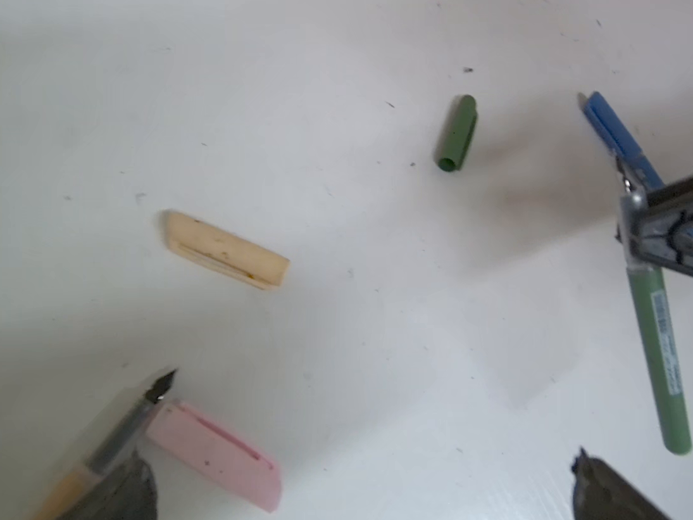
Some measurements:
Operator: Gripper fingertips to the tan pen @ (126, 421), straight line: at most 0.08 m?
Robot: No.
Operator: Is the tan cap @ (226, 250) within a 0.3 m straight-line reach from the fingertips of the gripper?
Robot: Yes.
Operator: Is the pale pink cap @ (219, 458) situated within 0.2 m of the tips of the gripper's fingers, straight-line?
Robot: Yes.
